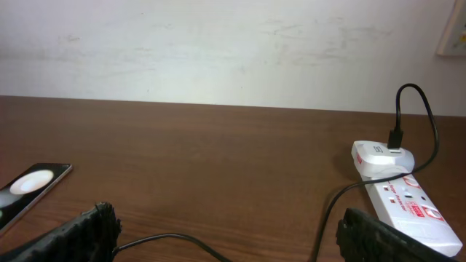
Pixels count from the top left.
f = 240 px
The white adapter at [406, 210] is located 28.5 cm from the end effector's fingertips.
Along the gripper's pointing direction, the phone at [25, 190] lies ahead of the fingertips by 21.1 cm.
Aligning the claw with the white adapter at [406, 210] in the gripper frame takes 20.8 cm to the right and 13.2 cm down.
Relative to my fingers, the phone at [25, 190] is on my left.
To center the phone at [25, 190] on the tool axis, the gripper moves 31.3 cm to the left and 15.9 cm down.
